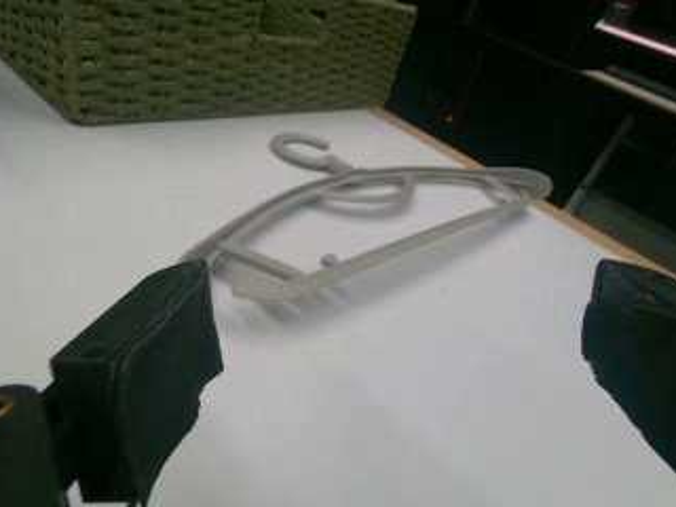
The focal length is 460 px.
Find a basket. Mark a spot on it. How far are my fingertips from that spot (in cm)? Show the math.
Where the fingertips would meet: at (394, 280), depth ≈ 11.2 cm
Basket: at (127, 60), depth ≈ 32.3 cm
Forward = object depth − fingertip depth = 32.3 − 11.2 = 21.1 cm
Right of the fingertips ≈ -17.2 cm
Down from the fingertips ≈ -14.3 cm
Distance = √(forward² + right² + down²) = √(21.1² + (-17.2)² + (-14.3)²) = 30.7 cm
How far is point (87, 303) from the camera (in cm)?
20.1
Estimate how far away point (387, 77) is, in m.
0.561
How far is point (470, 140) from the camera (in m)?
2.010
